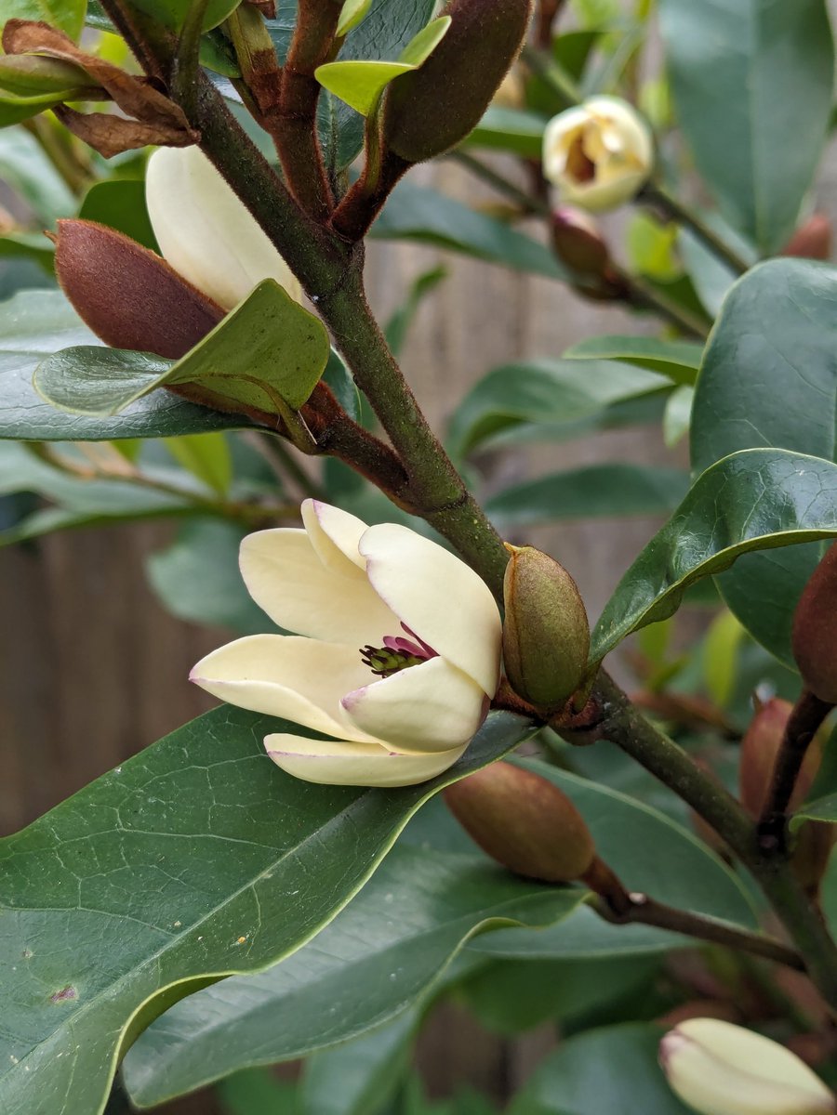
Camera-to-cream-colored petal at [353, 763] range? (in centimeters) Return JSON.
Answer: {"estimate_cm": 17.1}
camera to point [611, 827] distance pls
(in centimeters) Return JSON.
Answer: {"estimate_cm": 24.7}
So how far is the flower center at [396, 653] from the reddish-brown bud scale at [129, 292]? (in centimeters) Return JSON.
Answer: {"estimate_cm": 5.2}
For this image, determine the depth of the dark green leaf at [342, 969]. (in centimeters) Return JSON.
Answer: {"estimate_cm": 21.7}
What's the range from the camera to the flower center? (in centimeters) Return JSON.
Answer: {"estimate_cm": 19.0}
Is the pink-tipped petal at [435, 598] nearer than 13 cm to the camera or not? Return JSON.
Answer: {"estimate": false}
